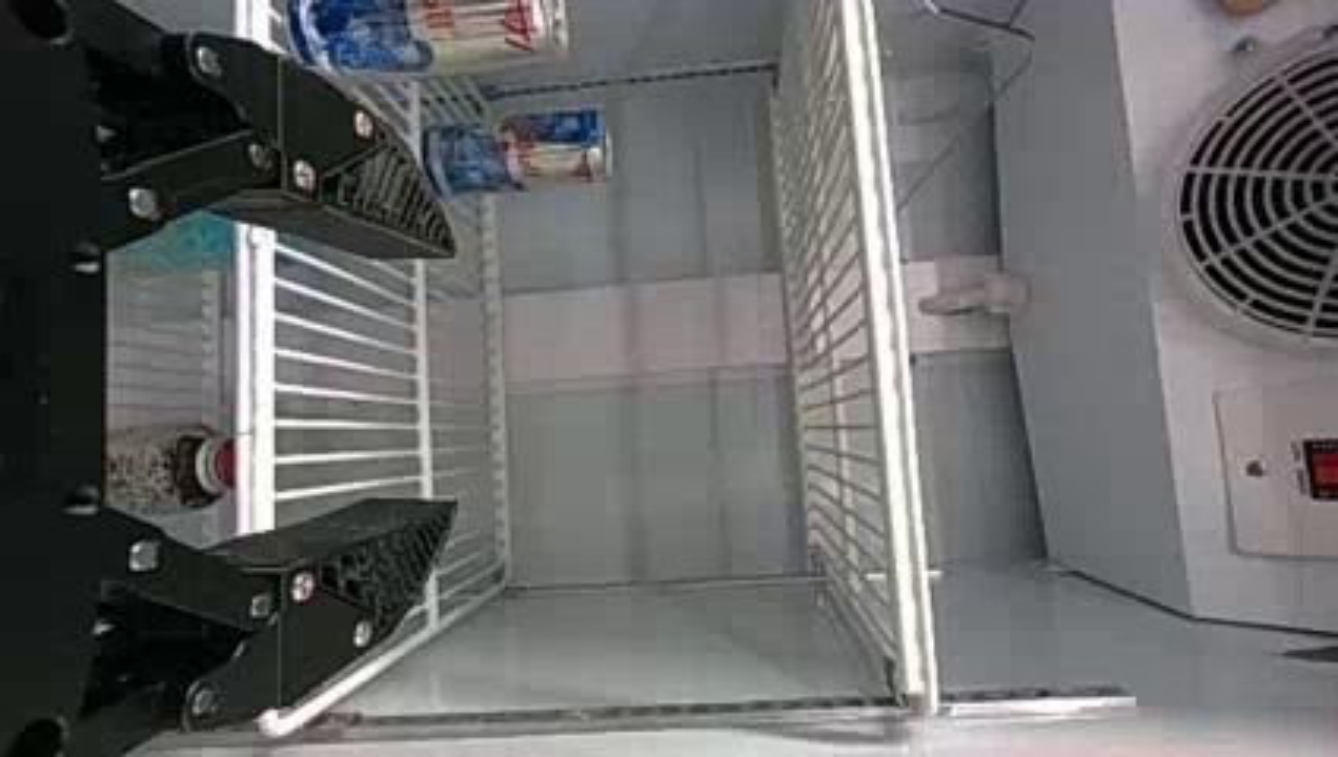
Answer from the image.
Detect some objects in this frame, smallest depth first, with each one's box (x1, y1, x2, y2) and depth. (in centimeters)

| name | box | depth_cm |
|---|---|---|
| white wire shelf | [773, 0, 937, 710] | 29.8 |
| round fan grille | [1177, 35, 1338, 347] | 38.1 |
| blue beverage can | [423, 110, 612, 199] | 48.7 |

